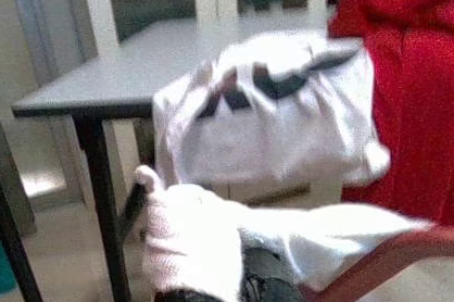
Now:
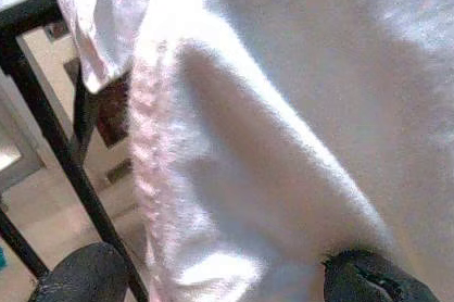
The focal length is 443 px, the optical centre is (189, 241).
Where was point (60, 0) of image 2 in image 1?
[155, 113]
